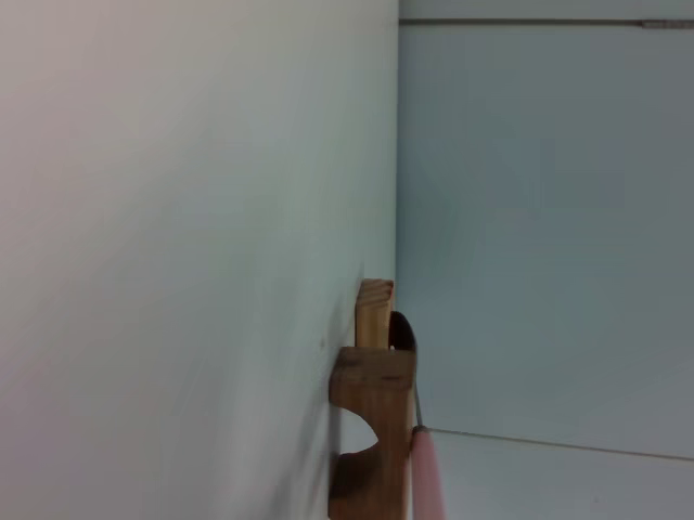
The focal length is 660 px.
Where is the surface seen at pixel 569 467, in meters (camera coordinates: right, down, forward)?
(0.222, 0.198, 0.643)

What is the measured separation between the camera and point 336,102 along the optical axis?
8.92 inches

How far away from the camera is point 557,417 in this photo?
0.610 meters

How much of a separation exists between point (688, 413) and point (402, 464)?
445mm

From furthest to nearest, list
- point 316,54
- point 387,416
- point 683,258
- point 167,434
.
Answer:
point 683,258, point 387,416, point 316,54, point 167,434

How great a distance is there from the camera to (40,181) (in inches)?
2.58

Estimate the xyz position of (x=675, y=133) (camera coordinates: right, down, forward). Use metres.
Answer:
(0.226, -0.087, 0.451)

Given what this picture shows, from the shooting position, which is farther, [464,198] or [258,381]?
[464,198]

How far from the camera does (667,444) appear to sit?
60.1cm

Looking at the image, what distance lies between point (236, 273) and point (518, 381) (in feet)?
1.683

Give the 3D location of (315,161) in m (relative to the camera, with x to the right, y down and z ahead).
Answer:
(-0.007, -0.030, 0.196)

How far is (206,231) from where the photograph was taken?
0.110 metres

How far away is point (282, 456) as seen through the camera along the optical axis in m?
0.173

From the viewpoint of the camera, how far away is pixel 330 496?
254 mm

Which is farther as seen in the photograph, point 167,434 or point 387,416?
point 387,416

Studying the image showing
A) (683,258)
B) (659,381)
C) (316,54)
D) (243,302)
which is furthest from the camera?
(659,381)

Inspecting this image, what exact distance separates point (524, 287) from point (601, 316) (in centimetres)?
6.7

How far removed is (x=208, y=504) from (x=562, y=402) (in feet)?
1.758

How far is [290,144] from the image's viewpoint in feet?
0.538

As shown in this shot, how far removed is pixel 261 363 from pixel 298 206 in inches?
1.90

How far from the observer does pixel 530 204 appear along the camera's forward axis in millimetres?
500

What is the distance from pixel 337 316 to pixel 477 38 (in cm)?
27.5

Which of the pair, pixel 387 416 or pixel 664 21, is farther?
pixel 664 21
